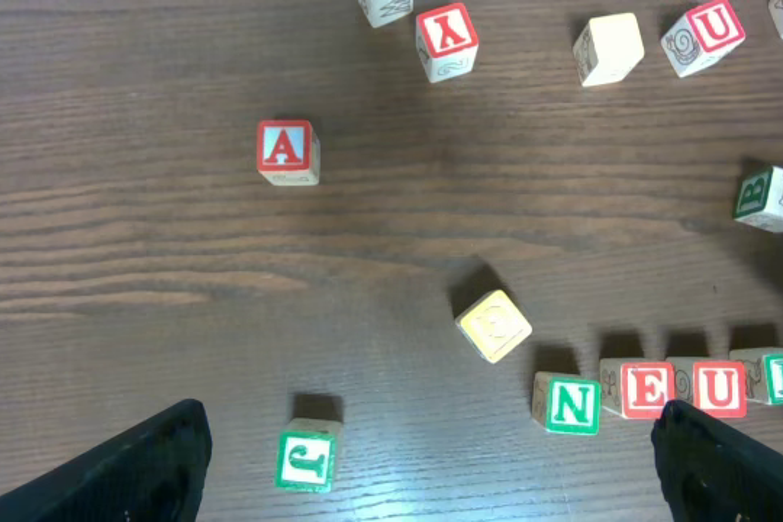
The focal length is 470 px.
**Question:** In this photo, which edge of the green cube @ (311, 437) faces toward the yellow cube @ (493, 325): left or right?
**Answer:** Right

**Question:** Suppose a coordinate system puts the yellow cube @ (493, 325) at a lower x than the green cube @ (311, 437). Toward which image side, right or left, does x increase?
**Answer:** Left

